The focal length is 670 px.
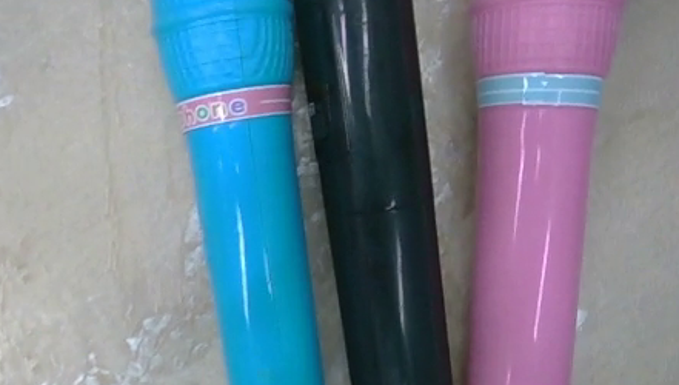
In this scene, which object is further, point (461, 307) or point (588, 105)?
point (461, 307)

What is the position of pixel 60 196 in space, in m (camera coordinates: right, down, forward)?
(-0.102, 0.001, 0.235)

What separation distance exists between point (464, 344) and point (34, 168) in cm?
16.8

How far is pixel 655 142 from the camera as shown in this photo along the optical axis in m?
0.25

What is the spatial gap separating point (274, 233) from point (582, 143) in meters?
0.10

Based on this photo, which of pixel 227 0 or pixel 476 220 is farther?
pixel 476 220

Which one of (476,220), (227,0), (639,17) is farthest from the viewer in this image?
(639,17)

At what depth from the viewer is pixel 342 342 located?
241mm

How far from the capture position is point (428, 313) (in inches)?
8.46

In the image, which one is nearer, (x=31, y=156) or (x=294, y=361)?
(x=294, y=361)

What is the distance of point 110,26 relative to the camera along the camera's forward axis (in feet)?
0.78

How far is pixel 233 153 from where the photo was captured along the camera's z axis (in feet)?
0.66

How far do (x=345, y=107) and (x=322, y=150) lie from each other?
0.62 inches

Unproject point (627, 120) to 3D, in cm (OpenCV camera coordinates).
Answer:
(9.8, -2.4, 25.0)

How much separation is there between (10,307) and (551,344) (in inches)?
7.43

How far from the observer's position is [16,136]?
234 millimetres

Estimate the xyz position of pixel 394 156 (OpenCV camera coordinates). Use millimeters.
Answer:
(16, -11, 209)

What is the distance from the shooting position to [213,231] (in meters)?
0.21

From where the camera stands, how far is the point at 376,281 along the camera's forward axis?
213 millimetres

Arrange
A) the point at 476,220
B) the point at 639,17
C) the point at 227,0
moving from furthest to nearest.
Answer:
1. the point at 639,17
2. the point at 476,220
3. the point at 227,0

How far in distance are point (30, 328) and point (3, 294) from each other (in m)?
0.02

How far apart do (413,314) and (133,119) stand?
120mm

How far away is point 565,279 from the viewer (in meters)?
0.21
